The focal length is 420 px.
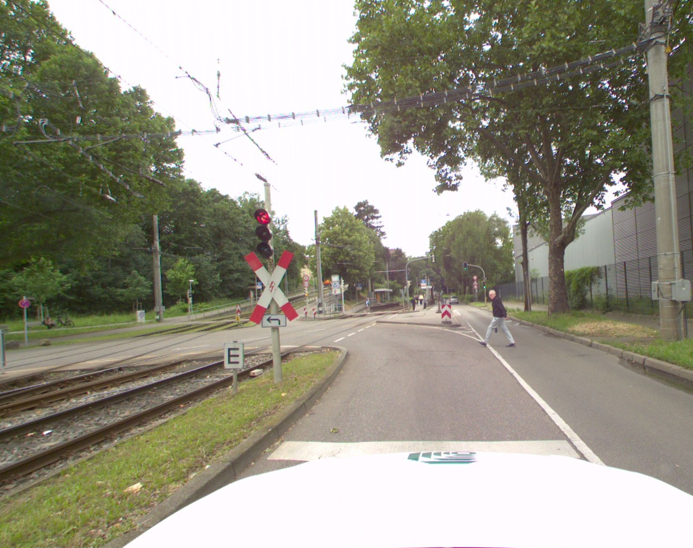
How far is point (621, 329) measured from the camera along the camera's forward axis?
40.1 ft

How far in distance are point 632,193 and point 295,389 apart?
13439mm

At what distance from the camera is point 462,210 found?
7432cm

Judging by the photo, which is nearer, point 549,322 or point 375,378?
point 375,378

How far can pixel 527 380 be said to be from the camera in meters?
6.94

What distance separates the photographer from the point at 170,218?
213ft

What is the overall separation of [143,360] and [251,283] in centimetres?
6147

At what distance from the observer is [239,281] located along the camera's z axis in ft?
254

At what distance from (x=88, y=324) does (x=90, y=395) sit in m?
40.6

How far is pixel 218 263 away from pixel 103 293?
14.7 meters

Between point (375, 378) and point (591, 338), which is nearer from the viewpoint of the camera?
point (375, 378)

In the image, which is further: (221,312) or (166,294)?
(166,294)

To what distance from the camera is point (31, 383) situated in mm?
12714

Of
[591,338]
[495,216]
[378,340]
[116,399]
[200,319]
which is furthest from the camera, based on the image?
[495,216]

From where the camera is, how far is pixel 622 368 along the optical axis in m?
7.70

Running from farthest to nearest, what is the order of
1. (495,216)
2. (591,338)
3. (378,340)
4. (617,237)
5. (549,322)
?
(495,216) → (617,237) → (549,322) → (378,340) → (591,338)

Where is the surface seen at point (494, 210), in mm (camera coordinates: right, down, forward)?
(27075, -11543, 73006)

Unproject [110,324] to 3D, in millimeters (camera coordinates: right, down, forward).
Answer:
(-22319, 5002, 47152)

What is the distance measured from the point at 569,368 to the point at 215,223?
6863 cm

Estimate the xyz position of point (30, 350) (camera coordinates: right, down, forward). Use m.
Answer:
(-15.23, 3.88, 24.79)

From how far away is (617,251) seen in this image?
2519 centimetres

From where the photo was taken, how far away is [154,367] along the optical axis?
1310 cm

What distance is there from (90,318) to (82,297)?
164 inches
